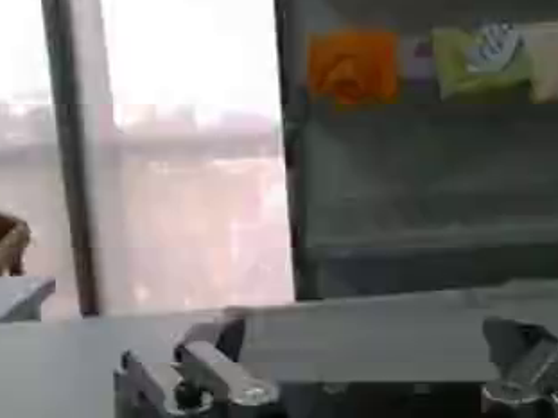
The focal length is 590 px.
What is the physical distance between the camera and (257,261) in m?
1.90

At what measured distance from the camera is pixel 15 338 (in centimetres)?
69.3

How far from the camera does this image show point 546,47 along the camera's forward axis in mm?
1167

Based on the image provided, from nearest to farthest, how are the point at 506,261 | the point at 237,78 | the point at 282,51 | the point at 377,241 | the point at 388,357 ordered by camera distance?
the point at 388,357 < the point at 282,51 < the point at 377,241 < the point at 506,261 < the point at 237,78

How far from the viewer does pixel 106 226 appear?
194.6 centimetres

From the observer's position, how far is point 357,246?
4.062 ft

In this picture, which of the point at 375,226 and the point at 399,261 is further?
the point at 399,261

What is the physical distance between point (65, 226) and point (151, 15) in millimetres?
729

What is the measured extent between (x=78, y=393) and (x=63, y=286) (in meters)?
1.55

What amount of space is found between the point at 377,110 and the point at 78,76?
0.94 meters

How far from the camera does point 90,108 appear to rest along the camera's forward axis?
1.89 m

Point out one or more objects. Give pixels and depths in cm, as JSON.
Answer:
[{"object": "shirt", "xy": [365, 332], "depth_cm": 61.0}, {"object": "shelves", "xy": [472, 226], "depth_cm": 125.2}]

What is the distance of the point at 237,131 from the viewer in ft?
6.03

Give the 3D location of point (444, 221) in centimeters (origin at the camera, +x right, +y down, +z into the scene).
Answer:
(37.6, 2.8, 132.1)

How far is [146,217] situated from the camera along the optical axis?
1.92 meters

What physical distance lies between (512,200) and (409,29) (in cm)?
53.5

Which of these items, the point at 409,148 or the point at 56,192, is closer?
the point at 409,148

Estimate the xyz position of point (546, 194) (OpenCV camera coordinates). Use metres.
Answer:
(0.693, -0.037, 1.476)
